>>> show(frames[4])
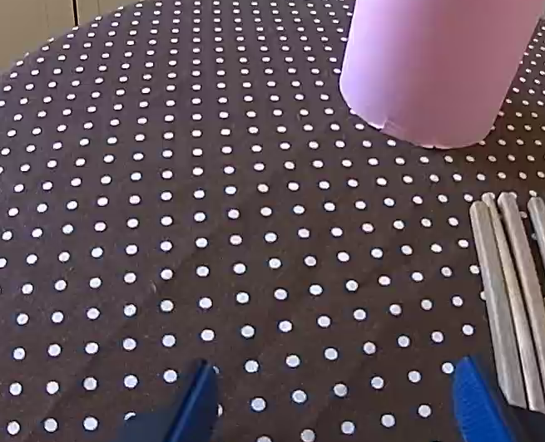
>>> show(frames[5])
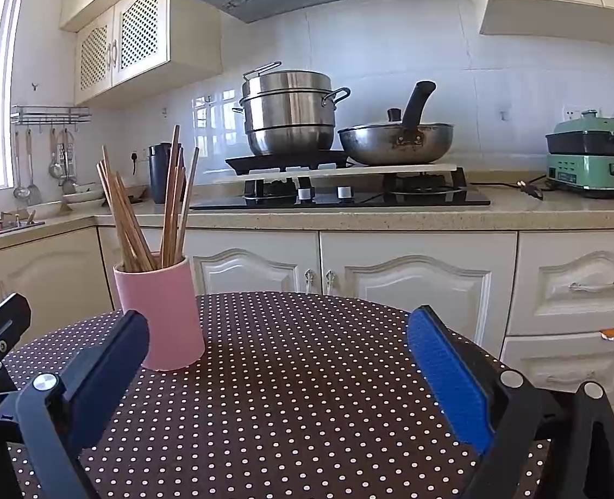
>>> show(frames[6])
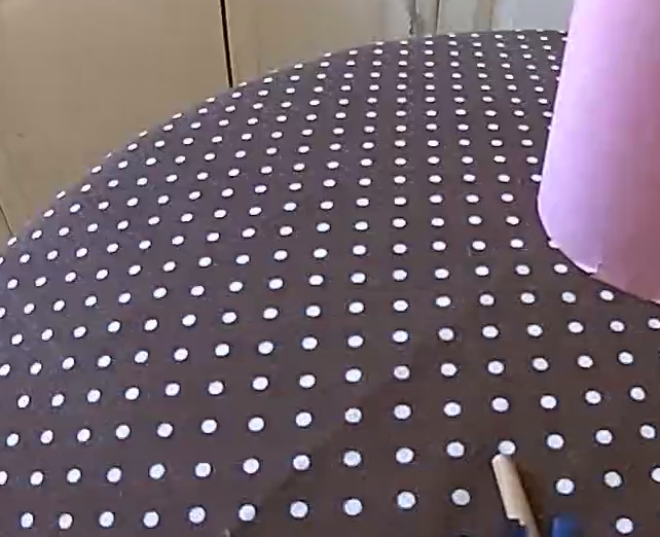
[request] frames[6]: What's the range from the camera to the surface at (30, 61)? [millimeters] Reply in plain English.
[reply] Its depth is about 747 millimetres.
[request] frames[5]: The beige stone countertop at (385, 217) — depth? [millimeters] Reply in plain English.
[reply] I'd estimate 629 millimetres.
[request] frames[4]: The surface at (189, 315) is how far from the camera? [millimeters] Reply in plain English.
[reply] The surface at (189, 315) sits about 155 millimetres away.
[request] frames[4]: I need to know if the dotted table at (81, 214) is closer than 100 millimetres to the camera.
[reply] no
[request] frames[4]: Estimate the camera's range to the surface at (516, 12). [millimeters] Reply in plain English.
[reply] I'd say 174 millimetres.
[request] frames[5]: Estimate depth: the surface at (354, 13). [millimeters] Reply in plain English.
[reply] The depth is 1032 millimetres.
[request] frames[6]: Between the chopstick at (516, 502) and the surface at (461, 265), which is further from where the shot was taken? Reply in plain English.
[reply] My answer is the surface at (461, 265).
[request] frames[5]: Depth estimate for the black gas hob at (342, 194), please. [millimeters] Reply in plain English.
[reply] The camera is 759 millimetres from the black gas hob at (342, 194).
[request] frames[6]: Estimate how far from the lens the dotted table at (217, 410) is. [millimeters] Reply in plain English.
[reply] The camera is 156 millimetres from the dotted table at (217, 410).
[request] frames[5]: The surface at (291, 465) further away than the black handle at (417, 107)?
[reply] no
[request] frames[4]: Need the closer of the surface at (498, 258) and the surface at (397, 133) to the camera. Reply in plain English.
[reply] Should be the surface at (498, 258).
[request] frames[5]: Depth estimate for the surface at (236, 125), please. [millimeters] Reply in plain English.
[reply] Approximately 1359 millimetres.
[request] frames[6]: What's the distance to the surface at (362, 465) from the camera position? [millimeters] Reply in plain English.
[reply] 140 millimetres.
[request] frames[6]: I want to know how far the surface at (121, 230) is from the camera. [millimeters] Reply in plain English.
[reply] 214 millimetres from the camera.
